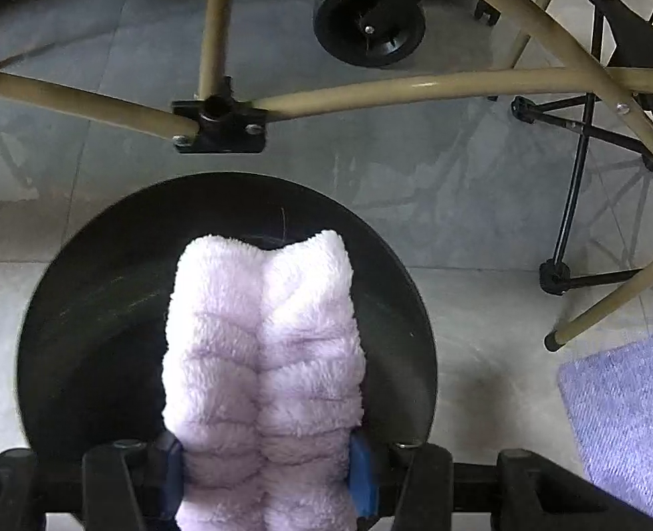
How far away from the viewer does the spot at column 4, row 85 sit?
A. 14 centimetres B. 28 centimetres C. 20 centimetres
C.
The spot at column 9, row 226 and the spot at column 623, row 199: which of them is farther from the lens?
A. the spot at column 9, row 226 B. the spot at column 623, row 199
B.
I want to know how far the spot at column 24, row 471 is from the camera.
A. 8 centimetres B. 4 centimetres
A.
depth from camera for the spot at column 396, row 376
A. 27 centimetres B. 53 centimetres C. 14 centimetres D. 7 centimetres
A.
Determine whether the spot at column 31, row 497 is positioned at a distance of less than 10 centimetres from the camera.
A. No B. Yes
B.
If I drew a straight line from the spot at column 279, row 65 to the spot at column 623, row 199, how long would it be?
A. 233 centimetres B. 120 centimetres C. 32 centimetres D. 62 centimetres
D.
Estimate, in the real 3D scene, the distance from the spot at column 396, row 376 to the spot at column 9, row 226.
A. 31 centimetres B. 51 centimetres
B.
